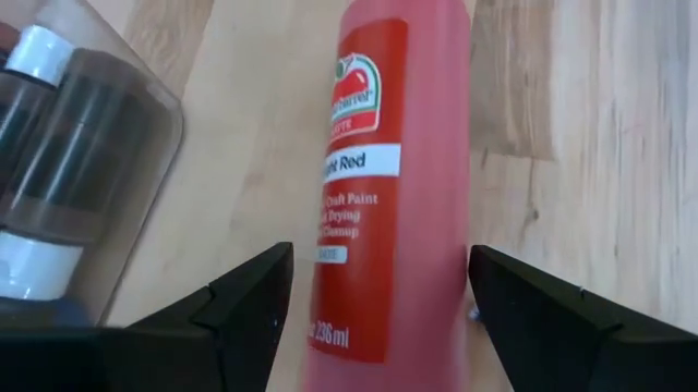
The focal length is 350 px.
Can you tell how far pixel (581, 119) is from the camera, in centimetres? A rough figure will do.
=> Approximately 14 cm.
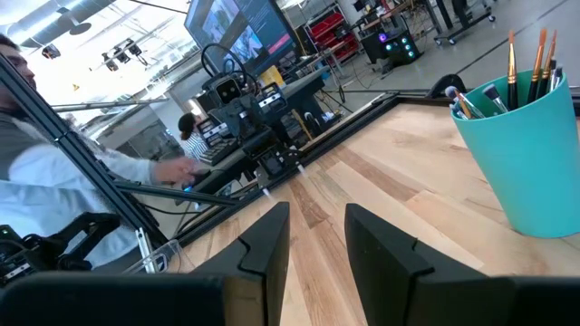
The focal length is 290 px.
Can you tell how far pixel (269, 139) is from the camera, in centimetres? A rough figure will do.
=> Approximately 75 cm.
